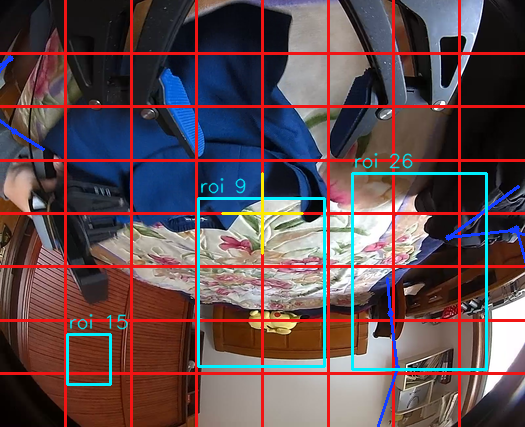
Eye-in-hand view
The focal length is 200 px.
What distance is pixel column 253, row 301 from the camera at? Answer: 1342 mm.
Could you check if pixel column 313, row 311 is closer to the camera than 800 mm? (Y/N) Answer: N.
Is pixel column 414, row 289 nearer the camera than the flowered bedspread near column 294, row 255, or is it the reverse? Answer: The flowered bedspread near column 294, row 255.
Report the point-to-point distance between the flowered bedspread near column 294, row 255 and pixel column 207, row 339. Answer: 1792 mm.
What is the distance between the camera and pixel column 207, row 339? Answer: 1662 mm.
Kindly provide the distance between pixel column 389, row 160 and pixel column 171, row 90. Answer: 261 mm.
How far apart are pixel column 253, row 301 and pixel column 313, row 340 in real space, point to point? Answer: 670 mm.
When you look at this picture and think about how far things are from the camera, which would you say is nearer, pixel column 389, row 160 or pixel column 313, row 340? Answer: Pixel column 389, row 160.
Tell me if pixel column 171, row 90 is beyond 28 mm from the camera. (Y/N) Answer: Y.
